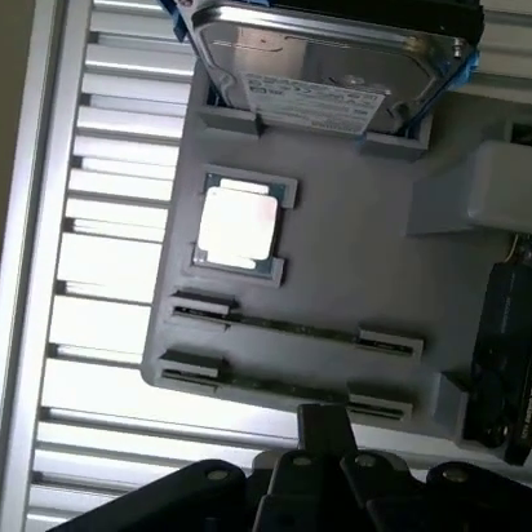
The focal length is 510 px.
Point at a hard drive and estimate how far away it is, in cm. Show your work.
Pixel: (313, 44)
Edges: (169, 11), (469, 74)
Apparent span = √((469 - 169)² + (74 - 11)²) = 307 px
Physical span ≈ 11.0 cm
Distance from the camera = focal length × physical span / apparent span = 510 × 11.0 / 307 = 18.3 cm
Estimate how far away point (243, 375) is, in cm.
30.5
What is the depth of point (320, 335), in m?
0.29
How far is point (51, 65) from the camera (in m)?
0.32
